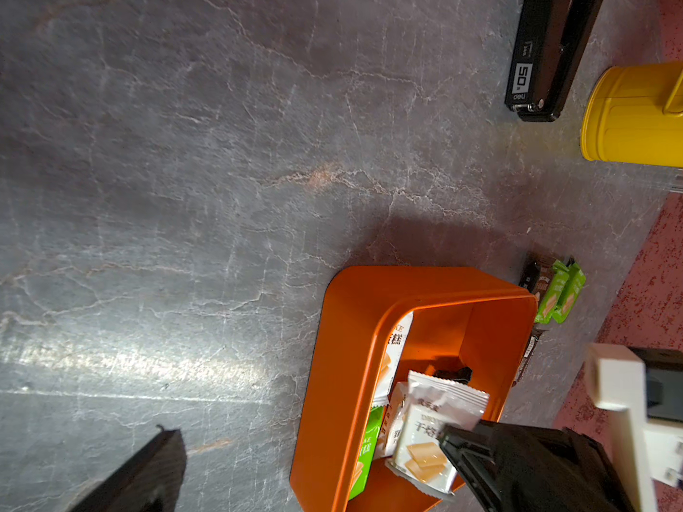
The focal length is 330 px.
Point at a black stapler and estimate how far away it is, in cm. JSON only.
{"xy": [562, 0], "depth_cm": 22.8}
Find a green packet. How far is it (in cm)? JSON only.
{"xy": [562, 273], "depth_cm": 41.0}
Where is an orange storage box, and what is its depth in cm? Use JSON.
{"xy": [485, 313], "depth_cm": 31.8}
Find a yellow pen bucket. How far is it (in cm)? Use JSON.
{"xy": [665, 112], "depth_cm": 28.6}
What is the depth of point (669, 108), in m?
0.286
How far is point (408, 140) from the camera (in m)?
0.220
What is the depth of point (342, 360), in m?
0.199
